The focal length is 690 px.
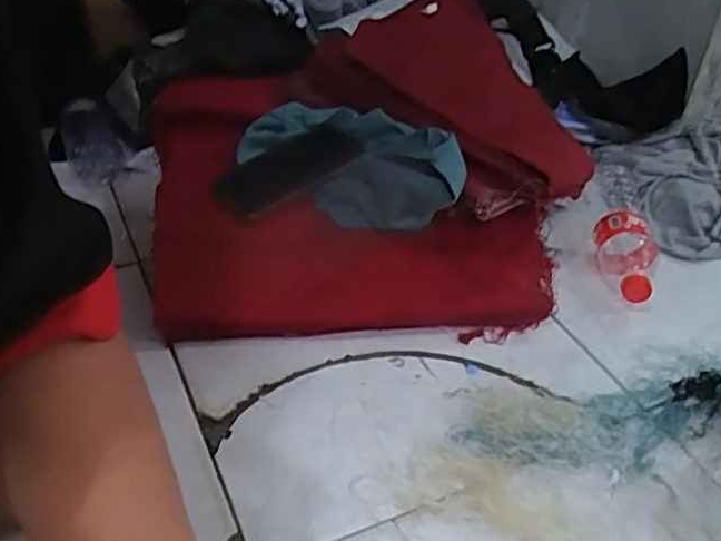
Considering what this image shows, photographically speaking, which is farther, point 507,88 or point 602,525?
point 507,88

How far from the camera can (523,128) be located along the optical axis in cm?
84.9

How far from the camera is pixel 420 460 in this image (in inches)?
24.42

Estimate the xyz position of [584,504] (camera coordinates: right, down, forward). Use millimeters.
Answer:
(191, 199, 593)

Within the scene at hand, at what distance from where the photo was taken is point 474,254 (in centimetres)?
73.1

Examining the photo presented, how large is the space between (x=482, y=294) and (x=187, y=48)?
1.782 feet

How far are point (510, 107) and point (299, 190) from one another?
0.305 metres

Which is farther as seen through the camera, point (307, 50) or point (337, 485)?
point (307, 50)

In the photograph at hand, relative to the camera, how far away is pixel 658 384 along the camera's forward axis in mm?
692

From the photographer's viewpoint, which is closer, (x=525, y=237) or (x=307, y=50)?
(x=525, y=237)

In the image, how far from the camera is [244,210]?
733 mm

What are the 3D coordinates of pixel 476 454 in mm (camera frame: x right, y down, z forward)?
(105, 166, 625)

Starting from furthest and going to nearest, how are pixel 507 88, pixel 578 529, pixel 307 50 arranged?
pixel 307 50 > pixel 507 88 > pixel 578 529

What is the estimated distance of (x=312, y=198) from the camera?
29.05 inches

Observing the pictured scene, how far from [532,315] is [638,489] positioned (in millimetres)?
202

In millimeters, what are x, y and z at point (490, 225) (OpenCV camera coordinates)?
(133, -46, 711)

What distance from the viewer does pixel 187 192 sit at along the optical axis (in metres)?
0.759

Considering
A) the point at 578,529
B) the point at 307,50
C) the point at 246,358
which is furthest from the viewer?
the point at 307,50

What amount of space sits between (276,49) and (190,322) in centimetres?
49.6

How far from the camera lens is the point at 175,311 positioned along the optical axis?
27.76 inches

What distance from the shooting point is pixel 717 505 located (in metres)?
0.602

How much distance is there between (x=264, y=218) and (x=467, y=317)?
0.794 feet

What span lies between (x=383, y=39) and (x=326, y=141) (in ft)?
0.687
